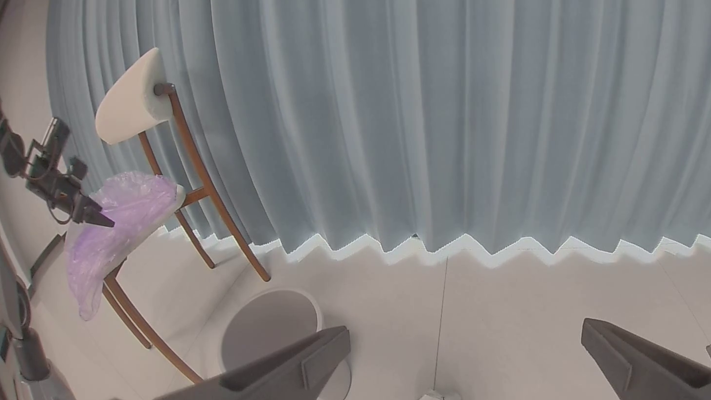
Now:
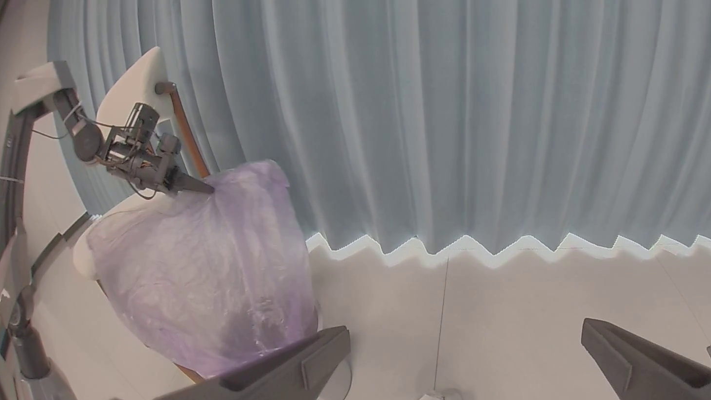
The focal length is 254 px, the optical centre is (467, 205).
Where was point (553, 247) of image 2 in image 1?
[552, 249]
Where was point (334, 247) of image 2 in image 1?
[334, 246]
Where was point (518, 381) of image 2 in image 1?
[518, 381]
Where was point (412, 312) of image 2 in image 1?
[412, 312]
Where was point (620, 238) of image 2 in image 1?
[622, 242]
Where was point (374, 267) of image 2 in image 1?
[374, 266]
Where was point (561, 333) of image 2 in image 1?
[560, 333]
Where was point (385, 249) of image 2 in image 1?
[385, 248]
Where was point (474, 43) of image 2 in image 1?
[474, 42]
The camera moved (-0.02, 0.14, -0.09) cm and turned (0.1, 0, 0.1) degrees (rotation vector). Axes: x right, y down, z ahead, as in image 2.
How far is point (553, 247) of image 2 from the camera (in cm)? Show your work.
In image 1: (552, 249)
Lens distortion: small
Without the rotation = (552, 249) rotated by (-0.1, 0, -0.1) degrees = (552, 249)
Parallax in y = 249 - 247 = 2 px, too small to triangulate
Depth by eye: about 82.7 cm
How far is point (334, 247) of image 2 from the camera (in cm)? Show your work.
In image 1: (334, 246)
Lens distortion: too large to triangulate
Depth by eye: about 83.7 cm
